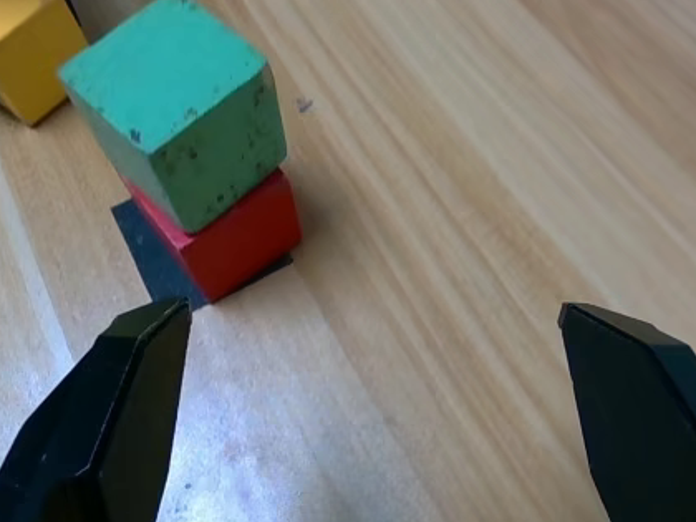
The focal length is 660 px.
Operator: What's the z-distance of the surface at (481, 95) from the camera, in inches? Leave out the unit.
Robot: 10.2
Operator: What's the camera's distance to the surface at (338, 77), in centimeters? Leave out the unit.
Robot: 26.8
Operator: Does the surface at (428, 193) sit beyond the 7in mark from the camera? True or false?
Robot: True
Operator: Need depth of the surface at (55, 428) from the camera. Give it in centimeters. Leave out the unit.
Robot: 8.4
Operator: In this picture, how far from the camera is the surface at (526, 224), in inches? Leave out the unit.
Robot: 9.1
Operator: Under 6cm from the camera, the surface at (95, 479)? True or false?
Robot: False
